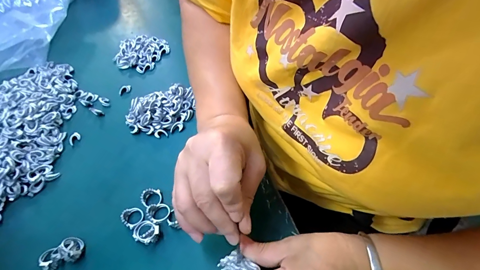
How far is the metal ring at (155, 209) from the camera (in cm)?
29.6
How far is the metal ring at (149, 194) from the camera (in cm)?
30.8
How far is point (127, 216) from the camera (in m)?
0.293
